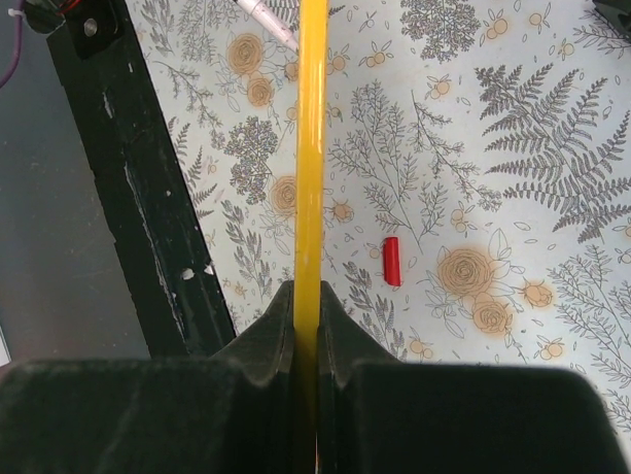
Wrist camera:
The depth of point <63, 116> is 48.9cm.
Between point <226, 23> and point <435, 23>, the one more in the foreground is point <435, 23>.
Measured from the camera, the closer of point <224, 66> and point <524, 327> is point <524, 327>.
By my estimate, point <564, 450> is 3.0cm from the camera.
Measured in 3D, the distance from point <100, 68> to point <63, 116> is 8.2cm.
From the lens, point <100, 68> is about 46.2cm away.
